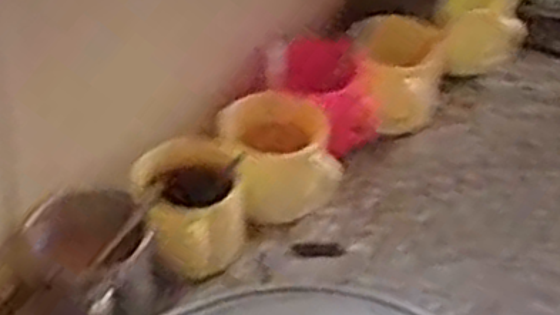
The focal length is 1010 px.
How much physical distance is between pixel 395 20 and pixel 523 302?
36.5 centimetres

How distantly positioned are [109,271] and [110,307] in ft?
0.099

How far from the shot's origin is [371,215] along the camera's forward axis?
1040mm

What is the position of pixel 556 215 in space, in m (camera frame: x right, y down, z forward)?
(0.291, 0.061, 1.043)

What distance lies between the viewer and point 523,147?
112.0 cm

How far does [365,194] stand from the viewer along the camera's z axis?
3.427 ft

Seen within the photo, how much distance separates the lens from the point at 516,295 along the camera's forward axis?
38.08 inches

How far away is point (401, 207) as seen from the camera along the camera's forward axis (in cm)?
104.7

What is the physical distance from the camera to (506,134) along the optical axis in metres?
1.134

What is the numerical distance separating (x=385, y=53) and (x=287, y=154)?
245mm

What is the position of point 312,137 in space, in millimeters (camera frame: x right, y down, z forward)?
(34, -20, 1032)

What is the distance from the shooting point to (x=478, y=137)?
112.5cm

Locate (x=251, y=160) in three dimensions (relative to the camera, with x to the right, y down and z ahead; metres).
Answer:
(-0.028, 0.003, 0.989)

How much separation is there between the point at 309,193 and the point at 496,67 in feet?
1.077

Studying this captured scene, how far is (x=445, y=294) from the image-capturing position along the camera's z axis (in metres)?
0.958

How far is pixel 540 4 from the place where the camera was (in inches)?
51.07

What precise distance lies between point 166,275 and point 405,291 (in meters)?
0.226
